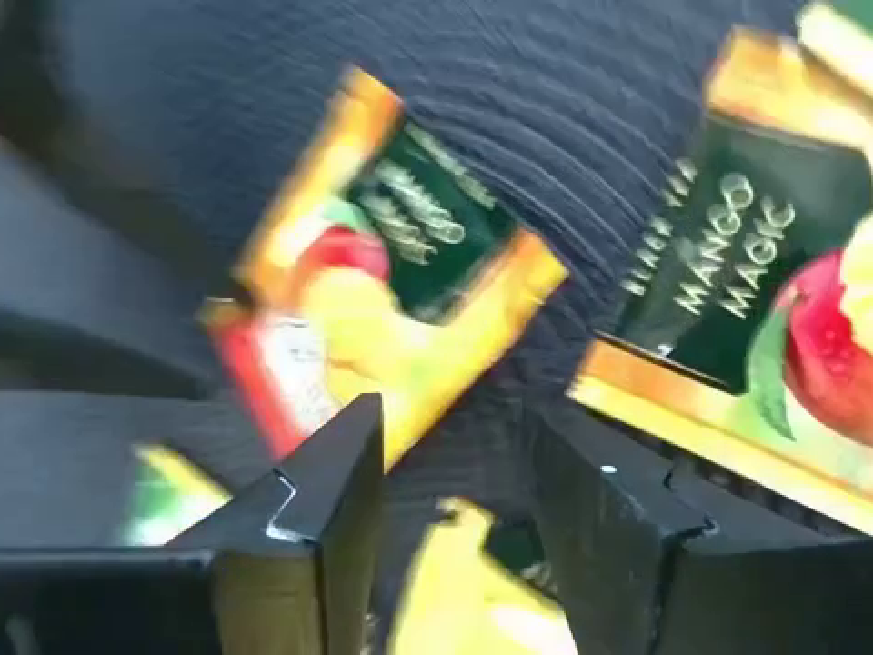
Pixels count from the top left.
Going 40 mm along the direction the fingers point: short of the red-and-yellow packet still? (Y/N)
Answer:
N
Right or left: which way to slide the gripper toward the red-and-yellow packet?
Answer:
Left, that's it.
